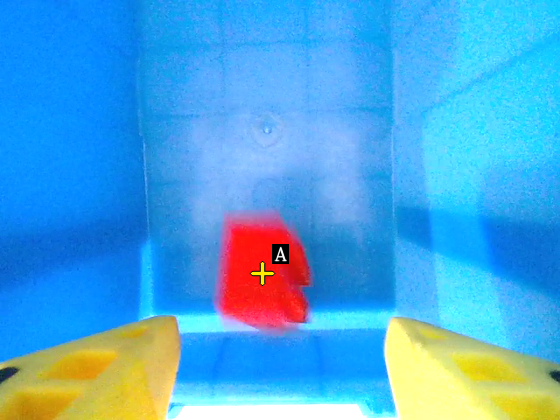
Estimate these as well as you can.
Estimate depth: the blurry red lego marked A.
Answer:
0.141 metres
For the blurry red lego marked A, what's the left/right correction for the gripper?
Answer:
0.008 metres to the left
